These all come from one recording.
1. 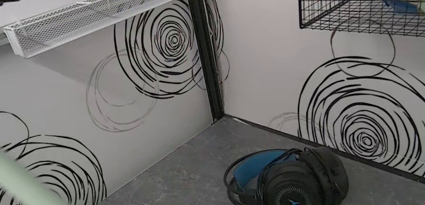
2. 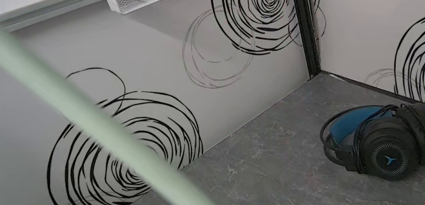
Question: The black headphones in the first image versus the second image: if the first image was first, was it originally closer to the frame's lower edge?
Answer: yes

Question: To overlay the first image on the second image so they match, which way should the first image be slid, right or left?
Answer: right

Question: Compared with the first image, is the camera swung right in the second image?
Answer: no

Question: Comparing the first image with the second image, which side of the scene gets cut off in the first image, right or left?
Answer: left

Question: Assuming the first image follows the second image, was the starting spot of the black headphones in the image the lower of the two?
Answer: no

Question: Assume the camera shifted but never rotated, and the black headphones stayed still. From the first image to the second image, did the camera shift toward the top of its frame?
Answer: no

